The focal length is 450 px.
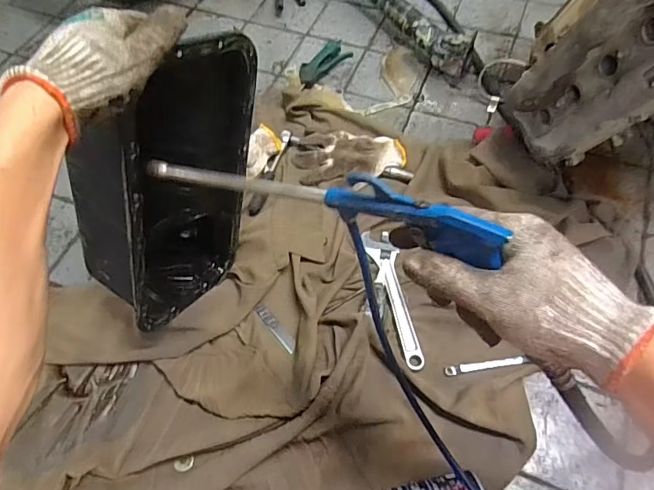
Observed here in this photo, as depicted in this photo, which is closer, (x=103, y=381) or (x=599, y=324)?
(x=599, y=324)

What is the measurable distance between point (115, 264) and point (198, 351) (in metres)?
0.180

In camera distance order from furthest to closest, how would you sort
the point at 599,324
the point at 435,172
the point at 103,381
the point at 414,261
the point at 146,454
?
the point at 435,172 → the point at 103,381 → the point at 146,454 → the point at 414,261 → the point at 599,324

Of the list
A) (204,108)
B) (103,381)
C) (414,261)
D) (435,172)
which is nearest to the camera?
(414,261)

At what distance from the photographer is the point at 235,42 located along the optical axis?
495mm

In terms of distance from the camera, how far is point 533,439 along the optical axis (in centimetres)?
61.5

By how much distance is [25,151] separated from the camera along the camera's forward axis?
30.0 centimetres

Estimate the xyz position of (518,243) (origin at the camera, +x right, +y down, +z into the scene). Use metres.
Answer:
(0.124, 0.000, 0.297)

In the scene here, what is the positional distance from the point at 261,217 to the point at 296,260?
113 mm

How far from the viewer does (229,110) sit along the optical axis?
55.9 centimetres

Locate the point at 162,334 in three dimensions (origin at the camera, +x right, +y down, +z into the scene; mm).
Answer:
(-257, 140, 686)

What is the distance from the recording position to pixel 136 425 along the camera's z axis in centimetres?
61.5

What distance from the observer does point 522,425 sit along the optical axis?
0.620 m

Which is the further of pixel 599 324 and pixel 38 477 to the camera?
pixel 38 477

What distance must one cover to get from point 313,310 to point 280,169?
0.988 feet

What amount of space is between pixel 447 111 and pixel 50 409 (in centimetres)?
89.1

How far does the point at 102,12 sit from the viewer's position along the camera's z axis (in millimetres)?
368

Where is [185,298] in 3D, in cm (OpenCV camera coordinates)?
(-22.4, 8.4, 69.7)

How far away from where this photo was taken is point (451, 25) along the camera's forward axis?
102.9 cm

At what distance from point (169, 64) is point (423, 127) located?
0.564 meters

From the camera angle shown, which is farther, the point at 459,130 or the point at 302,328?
the point at 459,130

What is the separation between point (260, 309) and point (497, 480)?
41.7 cm

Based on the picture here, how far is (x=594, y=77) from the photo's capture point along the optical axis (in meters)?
0.642
